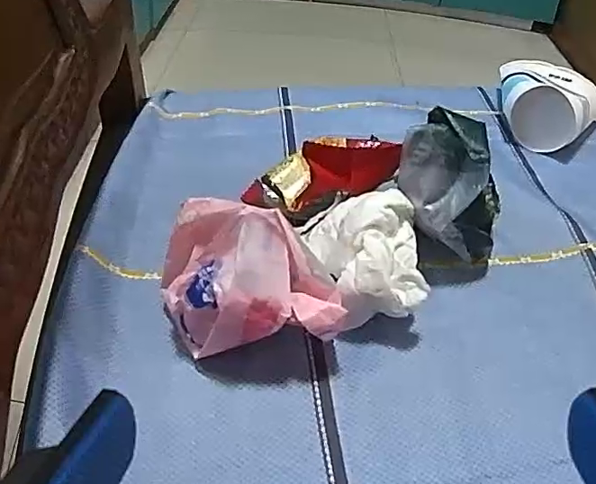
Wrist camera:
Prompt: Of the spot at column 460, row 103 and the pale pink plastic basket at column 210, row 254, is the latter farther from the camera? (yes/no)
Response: not found

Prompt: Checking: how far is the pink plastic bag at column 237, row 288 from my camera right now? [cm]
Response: 21.2 cm

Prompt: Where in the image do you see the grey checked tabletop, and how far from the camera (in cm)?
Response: not in view

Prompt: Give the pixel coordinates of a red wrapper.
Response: column 338, row 171

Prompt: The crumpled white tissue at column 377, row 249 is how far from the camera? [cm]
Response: 23.6 cm

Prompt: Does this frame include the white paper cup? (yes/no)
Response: yes

